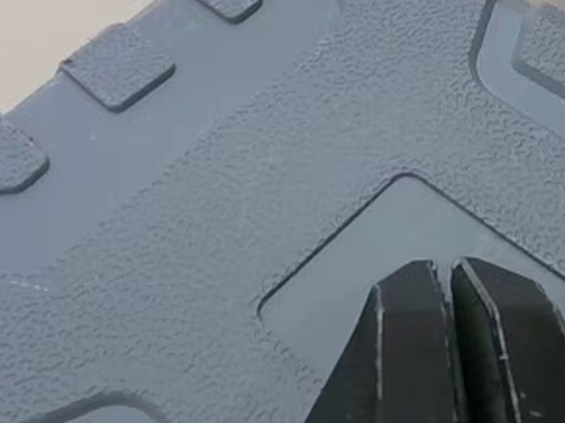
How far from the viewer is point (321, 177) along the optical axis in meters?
0.12

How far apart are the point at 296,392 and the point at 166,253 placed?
0.100 feet

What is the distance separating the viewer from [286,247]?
0.368ft

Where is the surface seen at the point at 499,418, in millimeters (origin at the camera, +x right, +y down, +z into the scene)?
(18, 18, 62)

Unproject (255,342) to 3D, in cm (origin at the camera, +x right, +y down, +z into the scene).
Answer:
(-0.3, 1.7, 10.2)

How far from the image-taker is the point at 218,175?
0.12m

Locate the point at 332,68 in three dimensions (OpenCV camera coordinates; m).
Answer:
(0.009, -0.023, 0.127)

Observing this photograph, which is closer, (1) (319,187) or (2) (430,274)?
(2) (430,274)

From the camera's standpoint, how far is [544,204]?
0.351 feet

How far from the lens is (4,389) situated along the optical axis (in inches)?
4.05

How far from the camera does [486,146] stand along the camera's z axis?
11.5 centimetres

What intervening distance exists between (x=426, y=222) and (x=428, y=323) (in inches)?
1.61

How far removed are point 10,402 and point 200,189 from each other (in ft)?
0.13

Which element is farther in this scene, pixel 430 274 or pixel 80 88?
pixel 80 88

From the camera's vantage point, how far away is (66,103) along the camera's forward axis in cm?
13.2

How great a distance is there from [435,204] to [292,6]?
4.6 centimetres

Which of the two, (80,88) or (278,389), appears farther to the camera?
(80,88)

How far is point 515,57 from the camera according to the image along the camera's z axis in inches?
4.81

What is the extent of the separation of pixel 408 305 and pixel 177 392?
3.9 cm

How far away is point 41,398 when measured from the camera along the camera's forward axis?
102 millimetres

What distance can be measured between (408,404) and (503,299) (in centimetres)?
1.7
